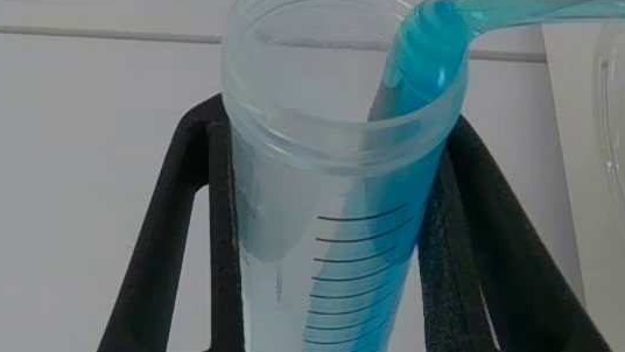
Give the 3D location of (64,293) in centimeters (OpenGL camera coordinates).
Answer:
(-12.2, -5.7, -36.2)

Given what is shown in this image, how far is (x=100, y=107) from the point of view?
40.4 cm

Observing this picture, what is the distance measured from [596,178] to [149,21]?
25.9 centimetres

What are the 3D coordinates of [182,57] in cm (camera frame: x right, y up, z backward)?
(-7.4, 6.7, -42.1)

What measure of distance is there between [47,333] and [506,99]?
0.275 metres

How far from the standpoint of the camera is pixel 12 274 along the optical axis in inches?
14.34

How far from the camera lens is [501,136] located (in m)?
0.424

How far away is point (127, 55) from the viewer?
1.369 ft

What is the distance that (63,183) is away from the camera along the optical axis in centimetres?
38.5

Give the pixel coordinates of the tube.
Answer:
(335, 226)

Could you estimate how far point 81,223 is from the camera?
14.84 inches

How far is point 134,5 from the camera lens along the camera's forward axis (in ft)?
1.409

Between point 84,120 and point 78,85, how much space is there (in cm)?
2.2

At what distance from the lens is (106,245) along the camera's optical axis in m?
0.374

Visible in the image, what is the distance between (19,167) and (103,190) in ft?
0.157
